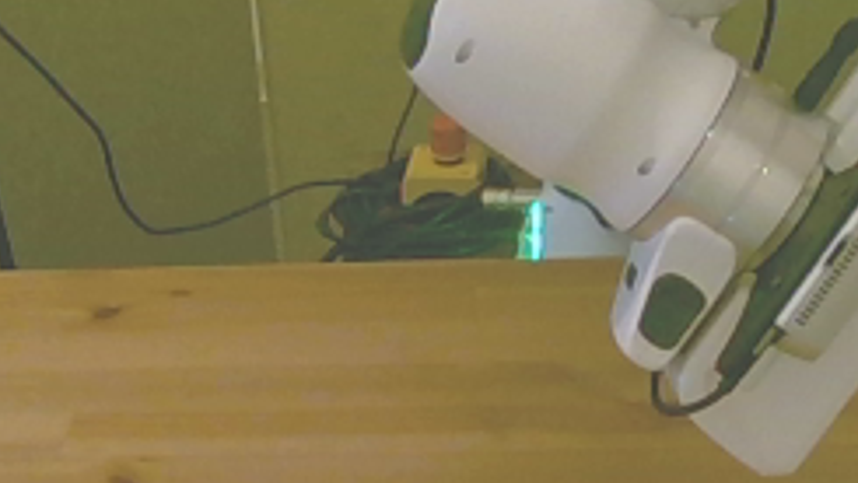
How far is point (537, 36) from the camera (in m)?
0.546
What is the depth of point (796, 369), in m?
0.598
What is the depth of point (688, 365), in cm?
59.1
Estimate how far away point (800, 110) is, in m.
0.572
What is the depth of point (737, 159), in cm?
55.3
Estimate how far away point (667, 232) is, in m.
0.571
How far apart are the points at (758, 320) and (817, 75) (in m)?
0.105
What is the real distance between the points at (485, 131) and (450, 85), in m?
0.024
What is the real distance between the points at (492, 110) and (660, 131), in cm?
6.8
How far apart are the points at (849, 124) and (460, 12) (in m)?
0.168
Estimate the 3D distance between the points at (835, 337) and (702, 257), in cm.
7.5
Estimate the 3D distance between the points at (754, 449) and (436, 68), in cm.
21.5
